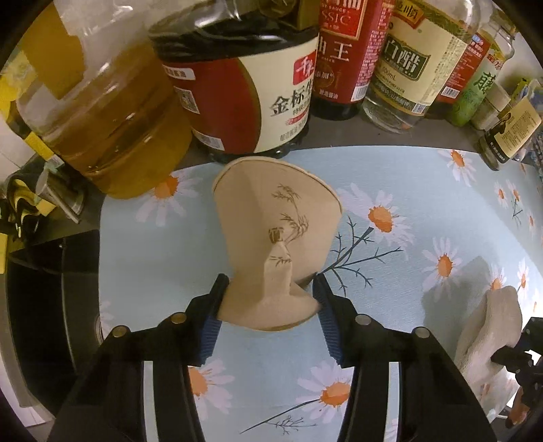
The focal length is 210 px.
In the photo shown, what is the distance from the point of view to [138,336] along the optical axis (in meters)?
0.064

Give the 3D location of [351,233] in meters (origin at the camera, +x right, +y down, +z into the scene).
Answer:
(0.055, 0.004, 0.141)

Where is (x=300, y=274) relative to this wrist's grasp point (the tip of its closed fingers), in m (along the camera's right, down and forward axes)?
(0.013, -0.012, -0.034)

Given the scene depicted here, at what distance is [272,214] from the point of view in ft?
0.271

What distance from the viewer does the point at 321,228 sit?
10.1 centimetres

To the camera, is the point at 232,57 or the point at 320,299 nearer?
the point at 232,57

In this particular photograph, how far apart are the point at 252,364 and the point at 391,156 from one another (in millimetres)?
200

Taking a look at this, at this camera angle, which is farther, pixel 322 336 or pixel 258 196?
pixel 322 336

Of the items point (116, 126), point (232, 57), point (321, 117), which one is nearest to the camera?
point (232, 57)

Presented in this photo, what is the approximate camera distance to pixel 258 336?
12.3 cm

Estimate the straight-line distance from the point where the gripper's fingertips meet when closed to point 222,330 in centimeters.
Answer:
4.8

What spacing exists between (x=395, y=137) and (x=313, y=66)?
0.387ft

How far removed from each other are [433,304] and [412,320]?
25 millimetres

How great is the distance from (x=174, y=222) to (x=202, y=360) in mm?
108

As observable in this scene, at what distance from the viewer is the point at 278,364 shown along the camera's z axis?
117mm

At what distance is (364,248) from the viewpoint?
5.41 inches

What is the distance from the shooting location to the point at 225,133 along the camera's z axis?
12.1 centimetres

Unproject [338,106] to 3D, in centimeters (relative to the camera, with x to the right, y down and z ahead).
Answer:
(5.6, -10.4, 15.3)

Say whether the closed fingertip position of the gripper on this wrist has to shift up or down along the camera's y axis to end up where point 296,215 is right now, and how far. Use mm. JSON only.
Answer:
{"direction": "up", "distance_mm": 40}

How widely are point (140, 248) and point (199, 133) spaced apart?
0.322 ft

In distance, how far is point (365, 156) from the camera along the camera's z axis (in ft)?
0.520

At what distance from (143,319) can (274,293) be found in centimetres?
12.1

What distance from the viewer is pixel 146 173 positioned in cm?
14.5

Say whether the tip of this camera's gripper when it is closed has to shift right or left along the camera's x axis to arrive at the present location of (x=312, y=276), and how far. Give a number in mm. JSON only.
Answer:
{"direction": "right", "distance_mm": 21}

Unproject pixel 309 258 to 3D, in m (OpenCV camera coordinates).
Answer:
(0.017, 0.015, 0.098)

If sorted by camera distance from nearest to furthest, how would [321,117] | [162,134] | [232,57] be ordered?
[232,57] → [162,134] → [321,117]
